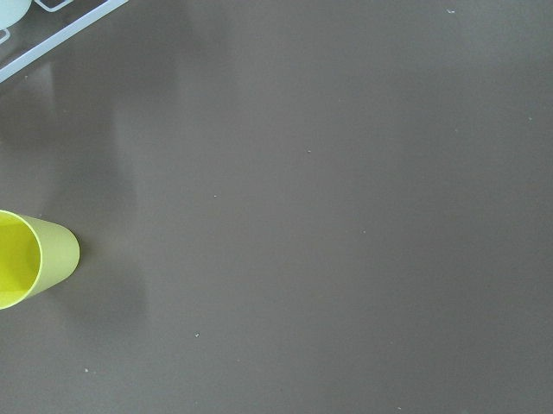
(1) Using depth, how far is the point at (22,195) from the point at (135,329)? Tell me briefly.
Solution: Looks like 169 millimeters.
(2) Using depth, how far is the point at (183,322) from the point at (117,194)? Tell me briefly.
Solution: Looks like 138 millimeters.
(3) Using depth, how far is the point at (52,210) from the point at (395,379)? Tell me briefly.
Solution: Looks like 365 millimeters.
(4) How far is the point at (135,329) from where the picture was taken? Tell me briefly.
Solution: Estimated at 381 millimeters.
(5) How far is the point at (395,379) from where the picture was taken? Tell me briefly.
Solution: Maybe 381 millimeters.
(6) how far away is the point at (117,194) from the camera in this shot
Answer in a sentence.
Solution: It's about 386 millimeters away.
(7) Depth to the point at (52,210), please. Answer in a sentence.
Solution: It's 385 millimeters away.
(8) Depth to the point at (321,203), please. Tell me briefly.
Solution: Looks like 388 millimeters.
